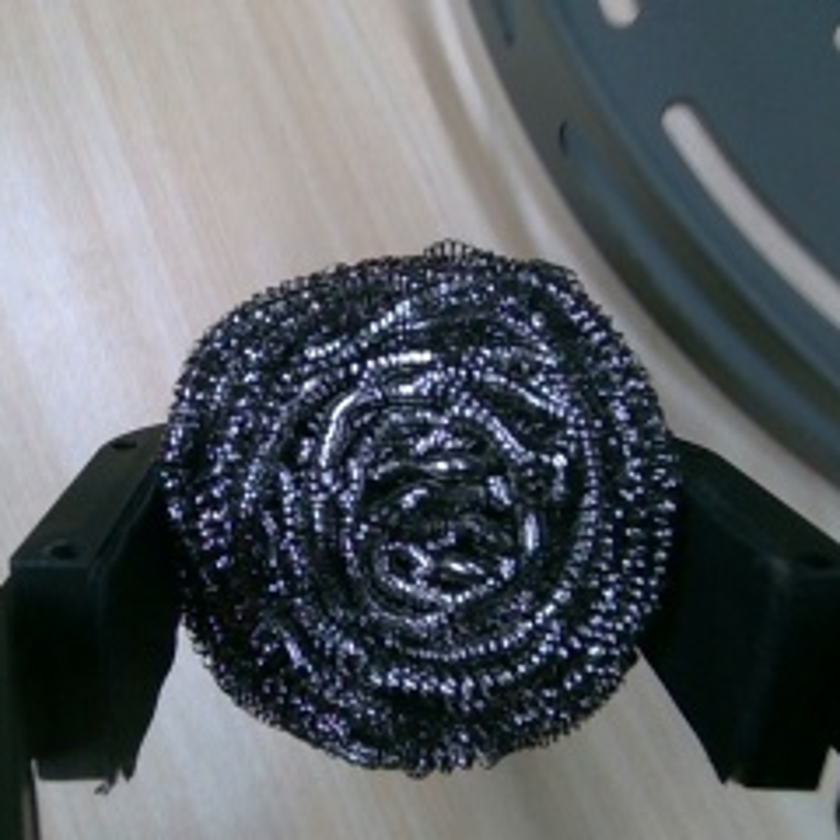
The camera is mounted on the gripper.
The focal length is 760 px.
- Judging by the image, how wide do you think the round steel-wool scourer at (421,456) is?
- 4.6 centimetres.
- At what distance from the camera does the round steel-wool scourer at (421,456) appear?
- 6.6 centimetres.
